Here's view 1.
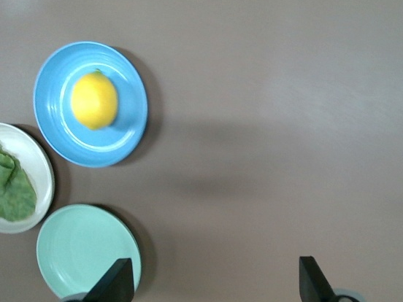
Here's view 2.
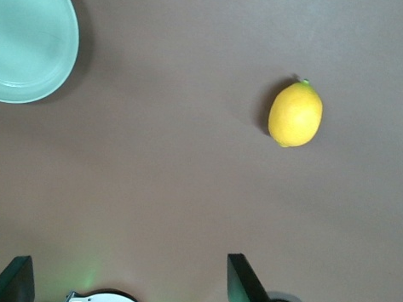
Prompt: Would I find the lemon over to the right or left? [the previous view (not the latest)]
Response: left

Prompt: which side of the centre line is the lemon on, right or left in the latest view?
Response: right

